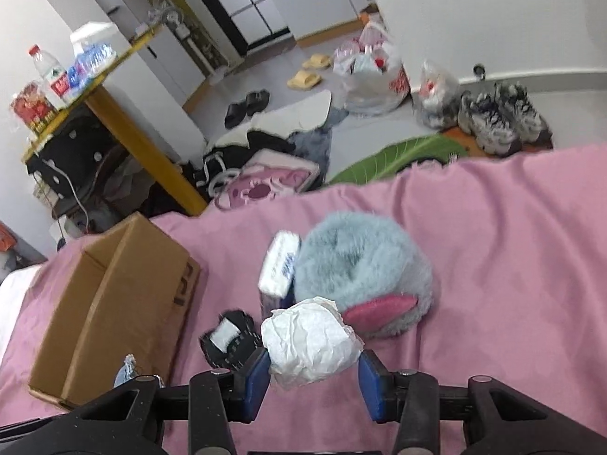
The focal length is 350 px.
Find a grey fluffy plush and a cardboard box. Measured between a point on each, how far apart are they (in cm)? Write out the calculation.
Grey fluffy plush: pixel (355, 259), depth ≈ 21.4 cm
Cardboard box: pixel (125, 300), depth ≈ 26.9 cm
Gap in the image plane ≈ 19.3 cm
Depth gap = 26.9 - 21.4 = 5.5 cm
Total distance = √(gap in the image plane² + depth gap²) = √(19.3² + 5.5²) = 20.1 cm
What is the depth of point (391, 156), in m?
1.021
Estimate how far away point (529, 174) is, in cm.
23.6
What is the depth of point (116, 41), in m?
0.563
